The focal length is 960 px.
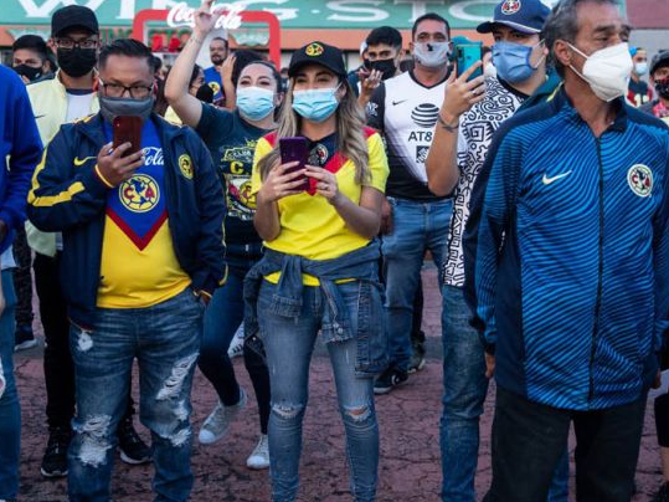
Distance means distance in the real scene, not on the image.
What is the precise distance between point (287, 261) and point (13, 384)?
1.35 m

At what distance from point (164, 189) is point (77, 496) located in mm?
1346

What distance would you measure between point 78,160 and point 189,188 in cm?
47

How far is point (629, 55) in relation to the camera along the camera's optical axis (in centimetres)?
317

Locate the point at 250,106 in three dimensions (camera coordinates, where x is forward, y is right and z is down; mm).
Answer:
(5073, -447, -766)

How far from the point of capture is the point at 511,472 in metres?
3.28

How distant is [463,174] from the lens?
424 cm

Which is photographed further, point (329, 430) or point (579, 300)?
point (329, 430)

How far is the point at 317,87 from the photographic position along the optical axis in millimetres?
4239

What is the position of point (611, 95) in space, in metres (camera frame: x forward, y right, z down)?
(3.18, 0.91, -0.51)

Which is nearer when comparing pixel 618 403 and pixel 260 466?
pixel 618 403

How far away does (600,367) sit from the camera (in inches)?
124

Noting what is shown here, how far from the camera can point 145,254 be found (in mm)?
3982

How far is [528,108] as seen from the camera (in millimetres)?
3418

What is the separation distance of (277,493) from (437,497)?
91 centimetres

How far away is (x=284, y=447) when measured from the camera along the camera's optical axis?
4.22 meters

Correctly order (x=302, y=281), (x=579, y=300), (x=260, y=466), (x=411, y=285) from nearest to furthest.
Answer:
1. (x=579, y=300)
2. (x=302, y=281)
3. (x=260, y=466)
4. (x=411, y=285)

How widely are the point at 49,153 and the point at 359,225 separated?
135 centimetres

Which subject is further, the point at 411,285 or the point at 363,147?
the point at 411,285

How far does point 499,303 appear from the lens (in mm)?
3323

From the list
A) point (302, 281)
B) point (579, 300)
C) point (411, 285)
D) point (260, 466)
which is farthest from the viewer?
point (411, 285)

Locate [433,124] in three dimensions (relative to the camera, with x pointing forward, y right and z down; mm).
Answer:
(5933, 610, -776)

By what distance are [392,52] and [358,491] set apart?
4.41 m
